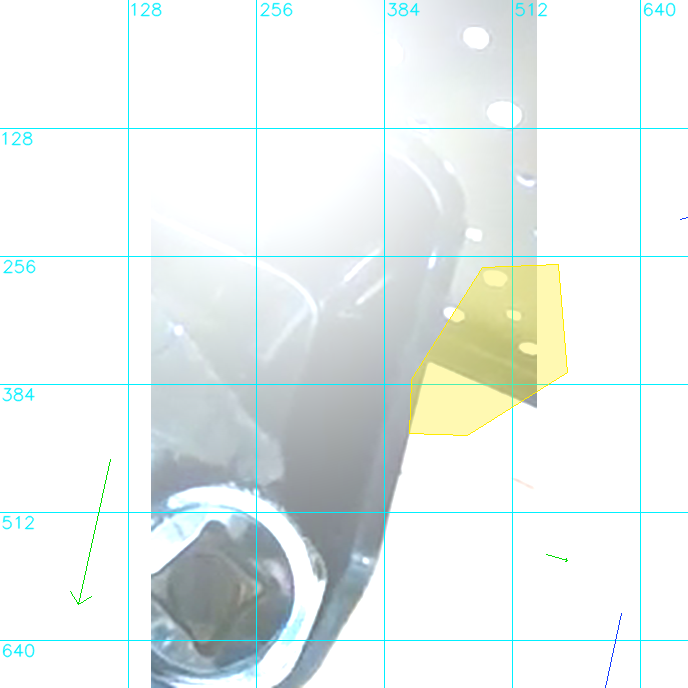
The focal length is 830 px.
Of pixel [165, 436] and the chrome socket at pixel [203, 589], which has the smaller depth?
pixel [165, 436]
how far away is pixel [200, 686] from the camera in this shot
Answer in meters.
0.089
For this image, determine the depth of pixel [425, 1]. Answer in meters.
0.147
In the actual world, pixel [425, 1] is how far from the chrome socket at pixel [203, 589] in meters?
0.103
